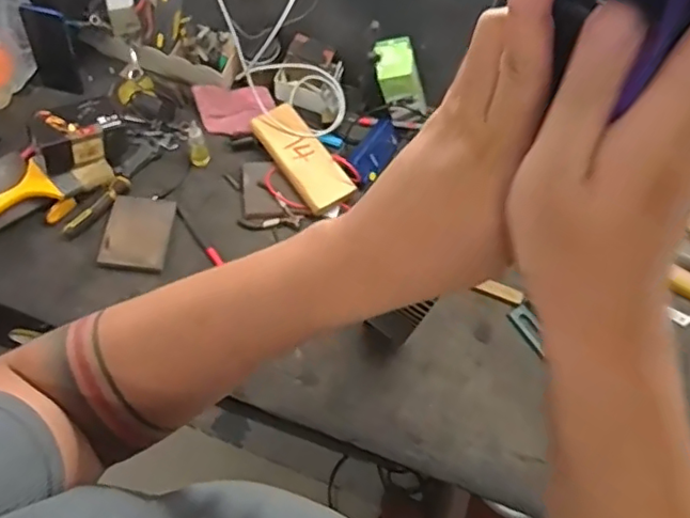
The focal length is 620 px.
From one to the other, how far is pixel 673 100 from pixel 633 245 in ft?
0.19

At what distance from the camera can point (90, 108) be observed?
3.167 feet

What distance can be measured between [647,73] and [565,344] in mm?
127

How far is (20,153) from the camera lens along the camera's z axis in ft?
3.21

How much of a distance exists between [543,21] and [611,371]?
156 millimetres

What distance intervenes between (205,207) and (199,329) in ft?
2.22

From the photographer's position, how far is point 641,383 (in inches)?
11.41

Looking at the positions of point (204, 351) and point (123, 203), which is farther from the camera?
point (123, 203)

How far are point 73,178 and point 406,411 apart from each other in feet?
2.05

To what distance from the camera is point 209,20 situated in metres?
1.06

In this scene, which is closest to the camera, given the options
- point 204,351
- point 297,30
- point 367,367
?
point 204,351

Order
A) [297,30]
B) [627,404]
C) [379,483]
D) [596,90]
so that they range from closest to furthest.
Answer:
[596,90]
[627,404]
[297,30]
[379,483]

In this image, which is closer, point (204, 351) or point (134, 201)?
point (204, 351)

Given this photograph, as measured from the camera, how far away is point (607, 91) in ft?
0.80

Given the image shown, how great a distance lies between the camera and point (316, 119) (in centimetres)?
109.2

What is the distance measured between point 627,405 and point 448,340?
655 mm

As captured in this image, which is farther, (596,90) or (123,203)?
(123,203)

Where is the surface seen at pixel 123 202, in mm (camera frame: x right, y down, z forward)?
(-360, -92, 979)

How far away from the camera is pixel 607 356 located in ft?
0.96

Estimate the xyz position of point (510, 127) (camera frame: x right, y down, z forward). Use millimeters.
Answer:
(74, -60, 287)

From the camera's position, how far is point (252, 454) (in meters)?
1.61

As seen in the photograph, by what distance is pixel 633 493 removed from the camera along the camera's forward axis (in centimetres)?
31.4

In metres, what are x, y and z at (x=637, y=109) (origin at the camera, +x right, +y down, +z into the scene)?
(0.107, -0.056, 0.238)
